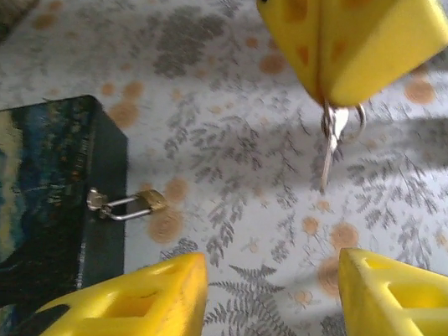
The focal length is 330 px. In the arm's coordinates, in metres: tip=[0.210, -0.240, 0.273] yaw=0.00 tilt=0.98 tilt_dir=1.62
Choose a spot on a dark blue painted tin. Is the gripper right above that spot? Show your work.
Dark blue painted tin: pixel (46, 181)
Where the gripper would land: (291, 313)
Error right in the picture ≈ -0.226 m
Error up in the picture ≈ 0.109 m
Picture right, in the arm's axes = (cos(yaw), sin(yaw)) = (cos(0.00), sin(0.00)) = (1.000, 0.000)
Picture up, in the arm's axes = (-sin(yaw), cos(yaw)) = (0.000, 1.000)
Move = error right × picture right + error up × picture up = -0.226 × (1.000, 0.000) + 0.109 × (0.000, 1.000) = (-0.226, 0.109) m
Target = tip + move = (0.210, -0.240) + (-0.226, 0.109) = (-0.016, -0.131) m
Distance to move = √((-0.226)² + 0.109²) = 0.251 m
Lined up (within 0.02 m)? 0.251 ≥ 0.02, so no
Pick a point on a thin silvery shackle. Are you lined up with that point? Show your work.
Thin silvery shackle: pixel (130, 216)
Where the gripper would land: (291, 313)
Error right in the picture ≈ -0.158 m
Error up in the picture ≈ 0.087 m
Picture right, in the arm's axes = (cos(yaw), sin(yaw)) = (cos(0.00), sin(0.00)) = (1.000, 0.000)
Picture up, in the arm's axes = (-sin(yaw), cos(yaw)) = (0.000, 1.000)
Move = error right × picture right + error up × picture up = -0.158 × (1.000, 0.000) + 0.087 × (0.000, 1.000) = (-0.158, 0.087) m
Target = tip + move = (0.210, -0.240) + (-0.158, 0.087) = (0.052, -0.153) m
Distance to move = √((-0.158)² + 0.087²) = 0.180 m
Lined up (within 0.02 m)? 0.180 ≥ 0.02, so no
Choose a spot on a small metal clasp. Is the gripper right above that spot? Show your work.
Small metal clasp: pixel (97, 199)
Where the gripper would land: (291, 313)
Error right in the picture ≈ -0.179 m
Error up in the picture ≈ 0.095 m
Picture right, in the arm's axes = (cos(yaw), sin(yaw)) = (cos(0.00), sin(0.00)) = (1.000, 0.000)
Picture up, in the arm's axes = (-sin(yaw), cos(yaw)) = (0.000, 1.000)
Move = error right × picture right + error up × picture up = -0.179 × (1.000, 0.000) + 0.095 × (0.000, 1.000) = (-0.179, 0.095) m
Target = tip + move = (0.210, -0.240) + (-0.179, 0.095) = (0.031, -0.145) m
Distance to move = √((-0.179)² + 0.095²) = 0.203 m
Lined up (within 0.02 m)? 0.203 ≥ 0.02, so no
